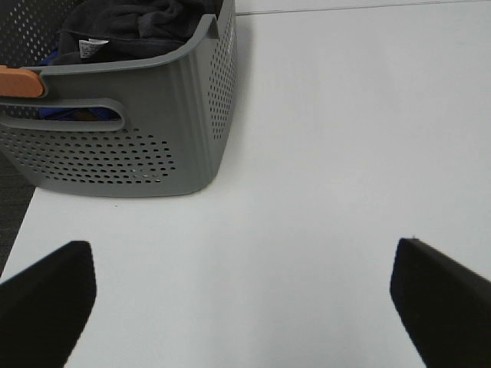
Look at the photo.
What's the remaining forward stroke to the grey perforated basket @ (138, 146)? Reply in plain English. The axial distance from the jaws to the grey perforated basket @ (138, 146) is 24.6 centimetres.
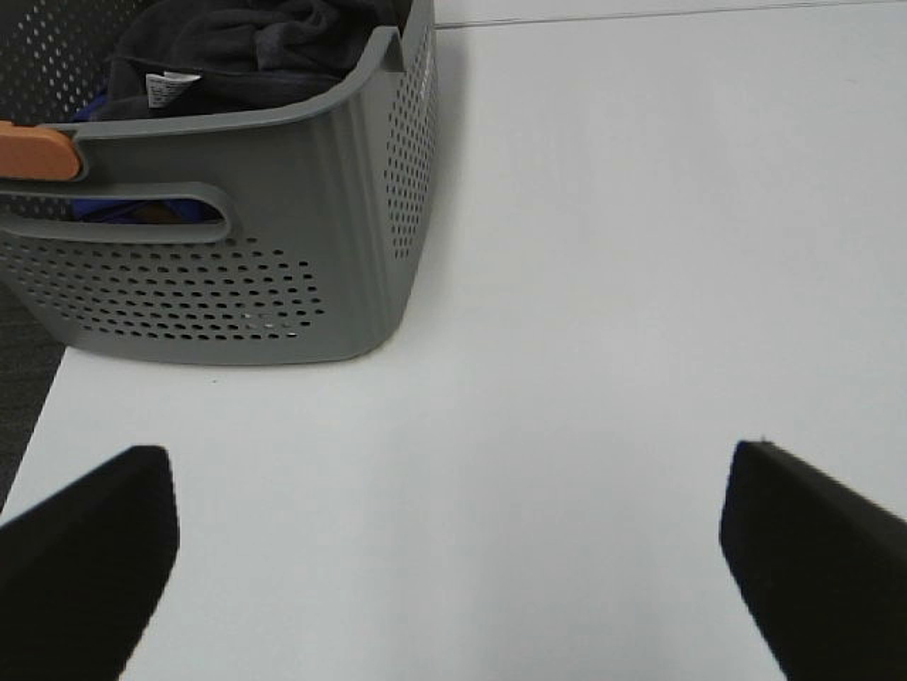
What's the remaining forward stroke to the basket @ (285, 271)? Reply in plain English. The axial distance from the jaws to the basket @ (285, 271) is 24.8 centimetres.
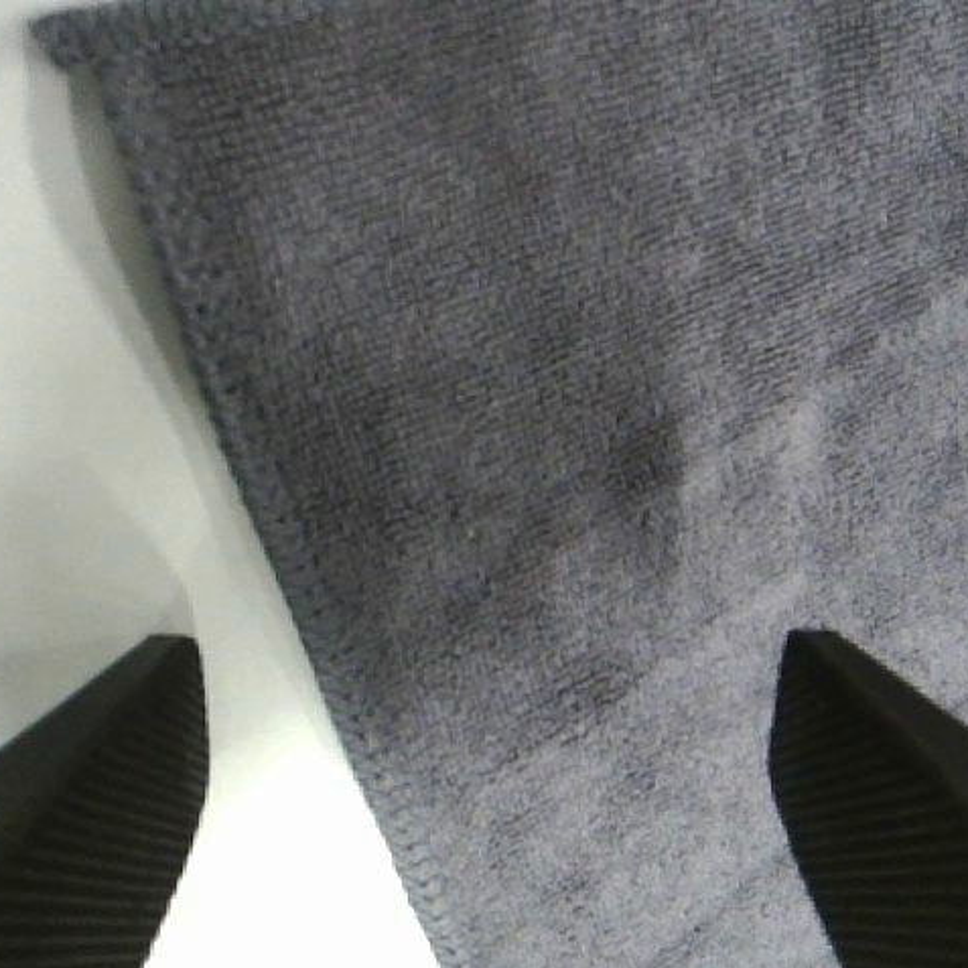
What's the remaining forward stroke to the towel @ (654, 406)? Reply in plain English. The axial distance from the jaws to the towel @ (654, 406) is 3.5 centimetres.
